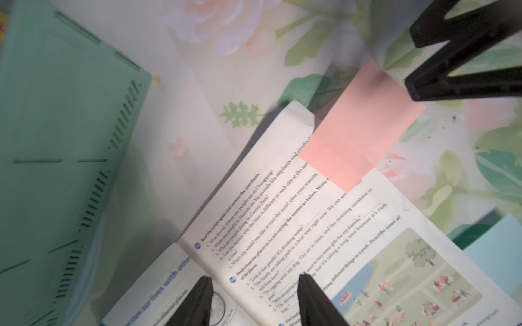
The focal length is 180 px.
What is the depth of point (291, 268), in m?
0.164
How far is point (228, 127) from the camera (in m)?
0.164
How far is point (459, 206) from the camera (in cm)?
15.0
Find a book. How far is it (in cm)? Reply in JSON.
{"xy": [280, 225], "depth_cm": 16.3}
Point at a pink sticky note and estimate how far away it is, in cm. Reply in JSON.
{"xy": [367, 141], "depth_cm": 14.7}
